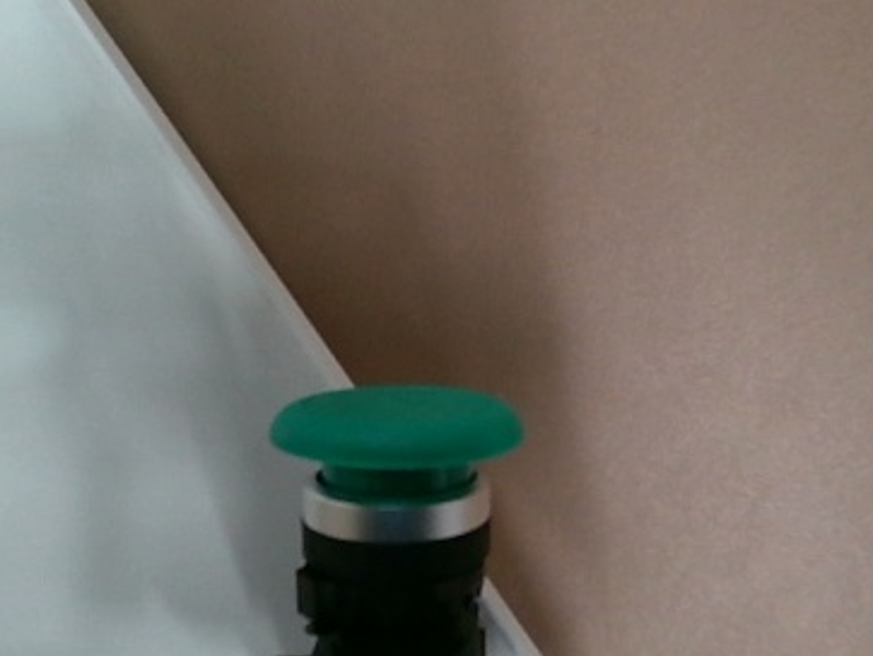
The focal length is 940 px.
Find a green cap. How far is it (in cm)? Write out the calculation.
Position in the image: (389, 442)
Opposite edges: (276, 444), (517, 444)
Apparent size = 517 − 276 = 241 px
Real size ≈ 3.6 cm
Depth = focal length × real size ÷ apparent size = 940 × 3.6 ÷ 241 = 14.0 cm
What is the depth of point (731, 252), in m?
0.235
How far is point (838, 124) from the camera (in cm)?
23.0
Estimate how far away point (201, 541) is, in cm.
19.4
